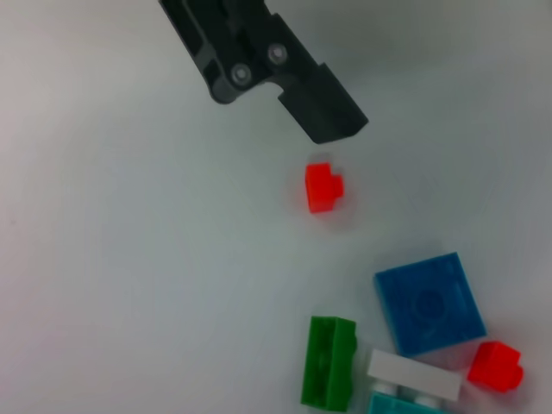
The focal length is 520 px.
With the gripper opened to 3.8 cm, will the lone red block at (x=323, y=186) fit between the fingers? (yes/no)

Yes

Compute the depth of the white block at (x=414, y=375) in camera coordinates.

18.1 cm

